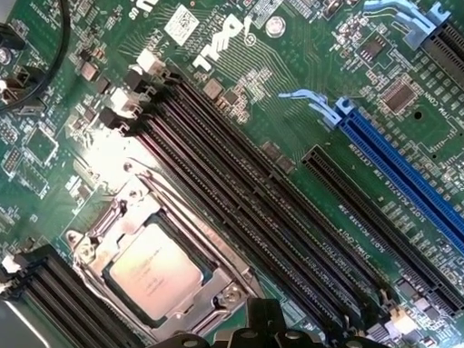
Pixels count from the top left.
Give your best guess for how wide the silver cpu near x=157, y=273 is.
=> 3.9 centimetres wide.
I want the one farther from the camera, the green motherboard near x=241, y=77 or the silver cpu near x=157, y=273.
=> The silver cpu is deeper.
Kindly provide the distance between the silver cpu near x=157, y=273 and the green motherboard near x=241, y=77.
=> About 10.1 centimetres, straight-line.
